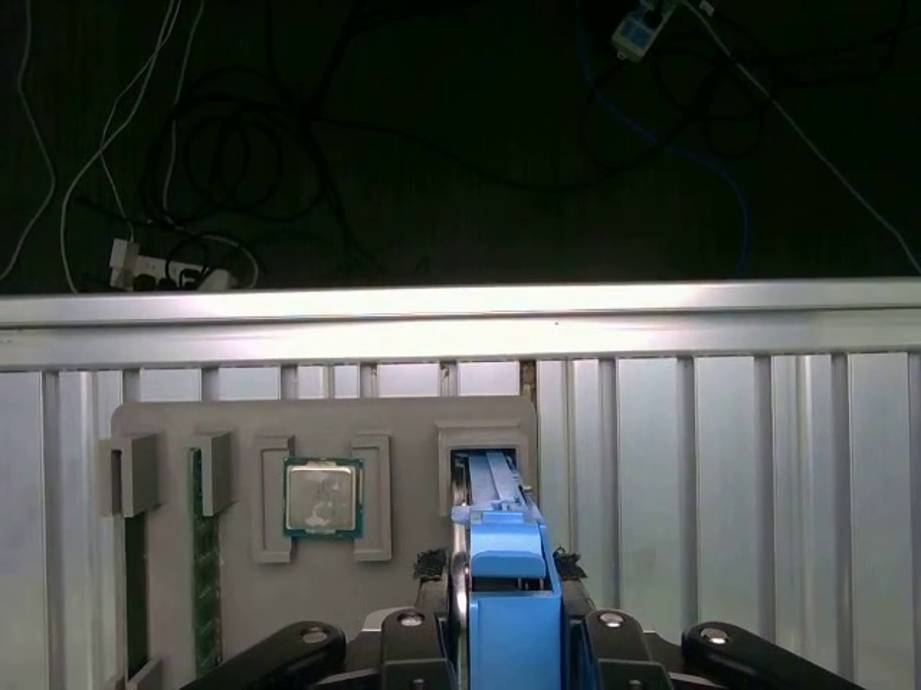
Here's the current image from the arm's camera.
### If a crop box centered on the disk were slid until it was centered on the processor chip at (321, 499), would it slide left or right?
Left.

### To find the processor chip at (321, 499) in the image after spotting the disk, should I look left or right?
Left.

